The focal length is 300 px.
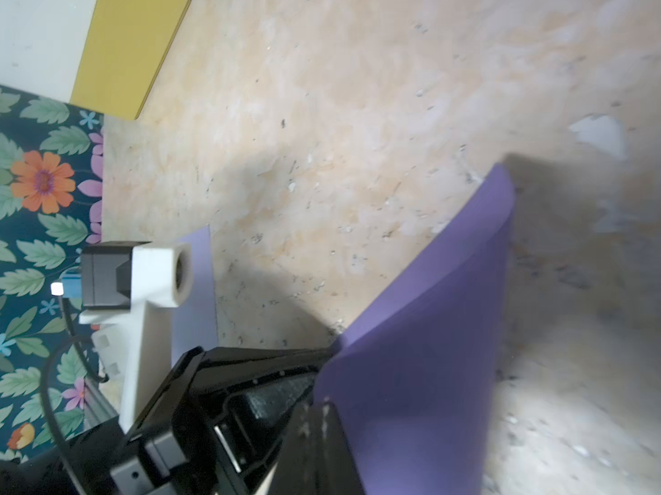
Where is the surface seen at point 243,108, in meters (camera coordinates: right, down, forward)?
(-0.075, -0.111, 0.253)

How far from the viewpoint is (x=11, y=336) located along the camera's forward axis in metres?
0.487

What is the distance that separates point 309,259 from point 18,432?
68.2 cm

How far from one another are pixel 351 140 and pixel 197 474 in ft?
0.603

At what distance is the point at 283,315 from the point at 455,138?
0.495 ft

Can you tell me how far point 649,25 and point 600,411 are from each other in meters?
0.128

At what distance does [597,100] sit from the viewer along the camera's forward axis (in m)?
0.121

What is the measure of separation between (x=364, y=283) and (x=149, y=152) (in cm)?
35.4

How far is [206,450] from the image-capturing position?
14.6 cm

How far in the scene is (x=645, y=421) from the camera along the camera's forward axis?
113 millimetres

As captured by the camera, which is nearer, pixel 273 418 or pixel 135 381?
pixel 135 381

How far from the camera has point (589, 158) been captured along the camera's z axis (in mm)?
122

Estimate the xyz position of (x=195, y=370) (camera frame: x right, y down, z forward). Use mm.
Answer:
(-77, 65, 166)

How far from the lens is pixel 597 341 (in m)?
0.120

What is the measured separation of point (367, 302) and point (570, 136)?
0.113 metres

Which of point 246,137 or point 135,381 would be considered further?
point 246,137

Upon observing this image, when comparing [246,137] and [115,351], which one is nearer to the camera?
[115,351]

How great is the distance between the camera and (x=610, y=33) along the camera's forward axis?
0.391ft

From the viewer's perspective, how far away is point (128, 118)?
40.1 cm

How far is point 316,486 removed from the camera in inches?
2.64

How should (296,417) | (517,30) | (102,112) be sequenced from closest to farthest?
(296,417)
(517,30)
(102,112)

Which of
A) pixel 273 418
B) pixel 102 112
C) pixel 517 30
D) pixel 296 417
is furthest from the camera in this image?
pixel 102 112

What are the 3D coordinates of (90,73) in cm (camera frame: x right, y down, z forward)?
(-27.9, -18.9, 32.8)
